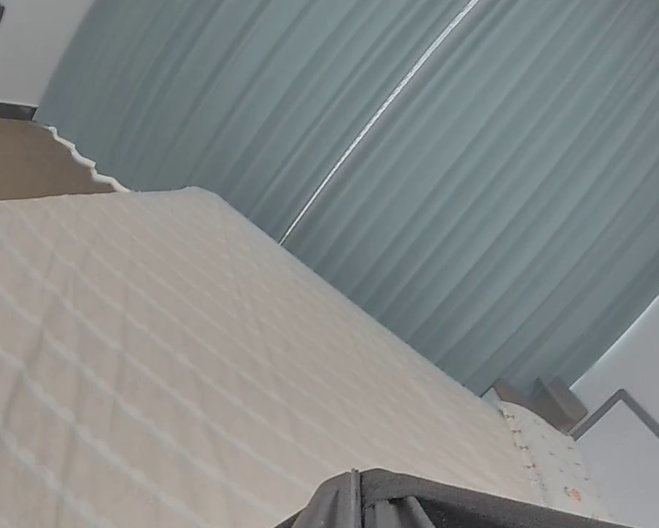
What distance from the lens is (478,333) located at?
1745 millimetres

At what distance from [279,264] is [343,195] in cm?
56.6

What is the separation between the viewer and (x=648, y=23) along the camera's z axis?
4.176 ft

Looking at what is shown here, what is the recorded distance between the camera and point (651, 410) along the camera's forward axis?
117.9cm

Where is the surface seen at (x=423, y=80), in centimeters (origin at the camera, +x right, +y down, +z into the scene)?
(39.9, -80.4, 152.5)

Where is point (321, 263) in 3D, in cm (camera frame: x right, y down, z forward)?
(-3.8, -0.3, 177.4)

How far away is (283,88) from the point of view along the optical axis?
162.0 cm

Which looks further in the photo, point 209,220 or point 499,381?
point 499,381

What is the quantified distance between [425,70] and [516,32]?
46.3 cm

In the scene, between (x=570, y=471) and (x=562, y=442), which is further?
(x=562, y=442)

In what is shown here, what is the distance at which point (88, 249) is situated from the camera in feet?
2.195

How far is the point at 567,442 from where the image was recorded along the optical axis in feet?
4.513

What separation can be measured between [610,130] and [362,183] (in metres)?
1.210

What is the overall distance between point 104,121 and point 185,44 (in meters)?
0.591

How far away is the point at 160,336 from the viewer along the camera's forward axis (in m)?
0.615

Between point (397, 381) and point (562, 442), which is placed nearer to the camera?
point (397, 381)

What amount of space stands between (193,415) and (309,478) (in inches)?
8.26

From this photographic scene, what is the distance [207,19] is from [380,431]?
73.62 inches

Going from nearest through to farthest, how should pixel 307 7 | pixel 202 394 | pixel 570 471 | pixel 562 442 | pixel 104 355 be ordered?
pixel 104 355
pixel 202 394
pixel 570 471
pixel 562 442
pixel 307 7

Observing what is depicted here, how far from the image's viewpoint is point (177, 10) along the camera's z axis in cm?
159.8

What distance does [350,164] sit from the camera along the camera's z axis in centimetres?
165.1

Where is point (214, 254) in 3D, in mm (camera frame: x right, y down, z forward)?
(-316, -27, 1017)

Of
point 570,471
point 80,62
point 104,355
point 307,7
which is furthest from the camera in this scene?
point 80,62
